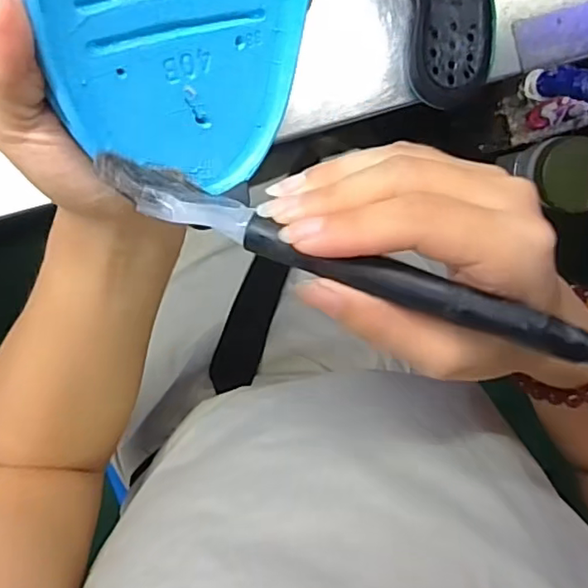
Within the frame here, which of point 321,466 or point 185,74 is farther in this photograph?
point 321,466

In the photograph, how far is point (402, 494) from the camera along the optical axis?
234 mm

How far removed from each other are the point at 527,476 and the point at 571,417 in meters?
0.07

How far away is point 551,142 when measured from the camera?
567 millimetres

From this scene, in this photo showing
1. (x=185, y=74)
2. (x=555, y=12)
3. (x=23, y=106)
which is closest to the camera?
(x=23, y=106)

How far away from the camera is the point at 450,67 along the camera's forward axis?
49.2cm

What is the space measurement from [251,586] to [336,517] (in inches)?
1.54

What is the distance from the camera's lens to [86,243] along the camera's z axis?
24.0 cm

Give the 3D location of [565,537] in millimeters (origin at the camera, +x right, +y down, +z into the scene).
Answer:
(109, 96, 243)

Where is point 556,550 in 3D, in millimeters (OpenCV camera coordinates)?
(100, 96, 232)

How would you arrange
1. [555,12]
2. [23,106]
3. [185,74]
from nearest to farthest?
[23,106] → [185,74] → [555,12]

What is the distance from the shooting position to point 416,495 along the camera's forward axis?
0.23m

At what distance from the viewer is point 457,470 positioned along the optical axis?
0.827ft

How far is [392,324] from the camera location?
0.621ft

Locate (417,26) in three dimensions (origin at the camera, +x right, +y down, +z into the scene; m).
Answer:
(0.107, -0.230, 0.476)

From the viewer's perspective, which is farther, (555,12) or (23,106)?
(555,12)

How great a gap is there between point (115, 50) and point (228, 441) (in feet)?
0.62

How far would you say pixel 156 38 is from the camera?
18.8cm

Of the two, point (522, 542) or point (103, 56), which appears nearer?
point (103, 56)

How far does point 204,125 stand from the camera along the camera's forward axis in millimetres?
215

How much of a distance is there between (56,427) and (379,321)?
18.5cm

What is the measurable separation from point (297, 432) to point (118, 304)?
0.326 feet

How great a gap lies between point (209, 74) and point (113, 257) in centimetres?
8.5
